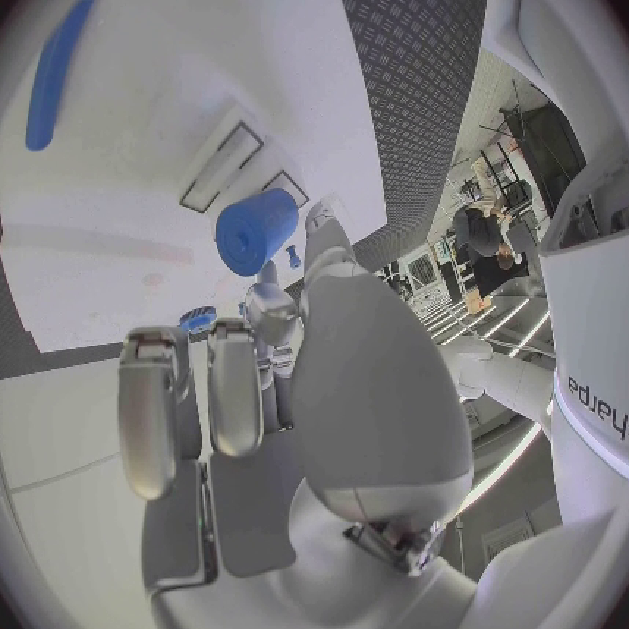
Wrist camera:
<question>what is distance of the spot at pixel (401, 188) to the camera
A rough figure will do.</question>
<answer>22 cm</answer>
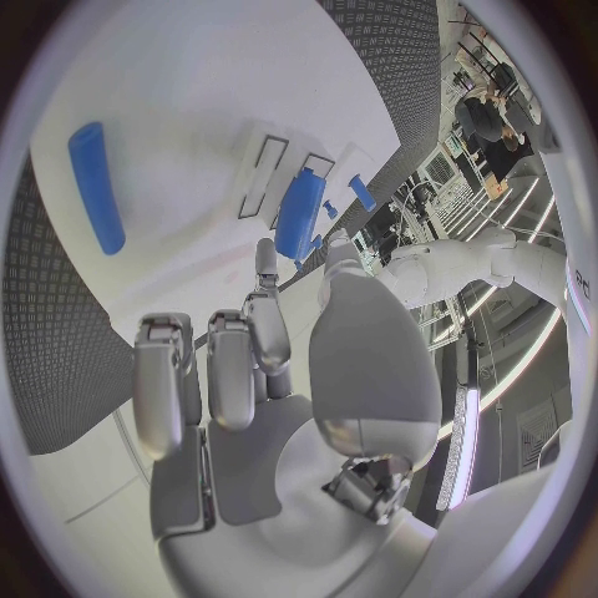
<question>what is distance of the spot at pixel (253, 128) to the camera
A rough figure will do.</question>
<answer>8 cm</answer>
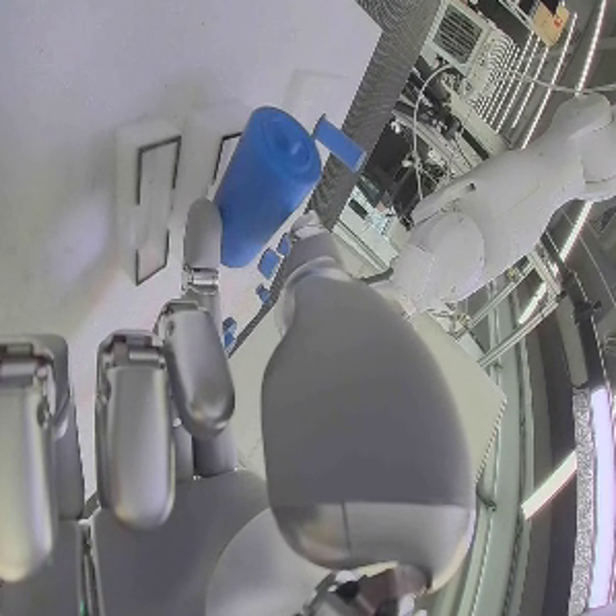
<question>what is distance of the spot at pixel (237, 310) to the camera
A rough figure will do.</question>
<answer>35 cm</answer>
